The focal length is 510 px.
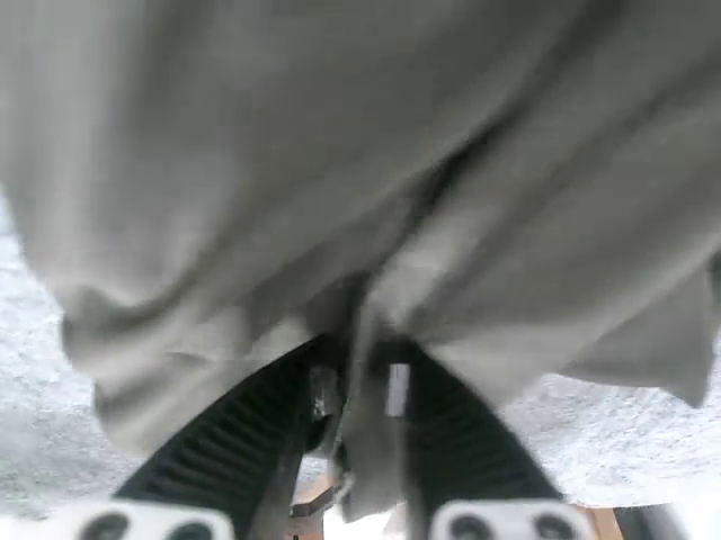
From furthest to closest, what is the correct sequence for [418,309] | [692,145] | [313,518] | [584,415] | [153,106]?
[313,518] → [584,415] → [418,309] → [692,145] → [153,106]

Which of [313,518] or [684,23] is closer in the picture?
[684,23]

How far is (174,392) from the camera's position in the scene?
0.459ft

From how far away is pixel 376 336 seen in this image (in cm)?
13.1

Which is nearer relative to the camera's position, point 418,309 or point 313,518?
point 418,309

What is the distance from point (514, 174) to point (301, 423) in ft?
0.228

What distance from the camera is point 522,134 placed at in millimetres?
104

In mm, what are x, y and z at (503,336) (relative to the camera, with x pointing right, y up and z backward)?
(34, -17, -132)

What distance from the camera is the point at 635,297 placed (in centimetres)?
12.6

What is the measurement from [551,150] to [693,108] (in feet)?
0.091

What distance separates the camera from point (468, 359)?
0.458 feet

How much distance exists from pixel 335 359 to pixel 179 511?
5.8cm

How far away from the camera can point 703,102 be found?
100mm

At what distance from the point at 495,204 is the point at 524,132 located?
0.056 ft

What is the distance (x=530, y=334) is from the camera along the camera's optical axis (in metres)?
0.131

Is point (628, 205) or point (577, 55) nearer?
point (577, 55)

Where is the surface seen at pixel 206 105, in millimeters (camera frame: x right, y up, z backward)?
(-28, 28, -86)

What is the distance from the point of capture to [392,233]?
0.118m

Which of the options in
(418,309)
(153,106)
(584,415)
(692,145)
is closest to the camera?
(153,106)

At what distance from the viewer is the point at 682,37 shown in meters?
0.090

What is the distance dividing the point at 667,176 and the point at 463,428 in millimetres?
70

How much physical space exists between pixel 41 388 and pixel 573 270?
16.5 centimetres

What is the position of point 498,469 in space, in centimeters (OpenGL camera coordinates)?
(2.2, -3.4, -8.7)
